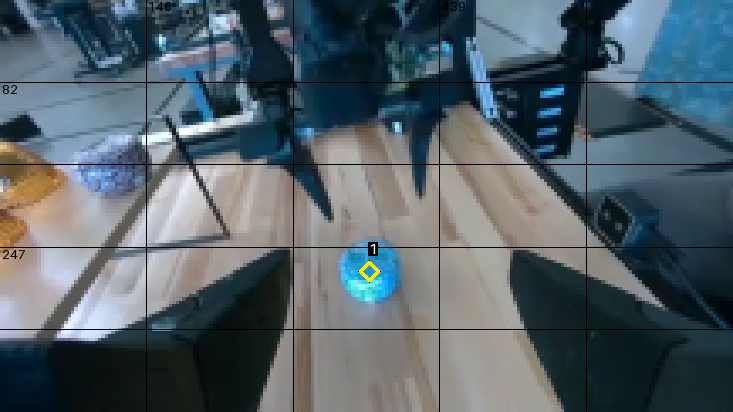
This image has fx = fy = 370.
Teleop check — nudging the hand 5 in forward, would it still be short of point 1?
Yep
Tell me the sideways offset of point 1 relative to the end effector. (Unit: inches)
left: 0.4
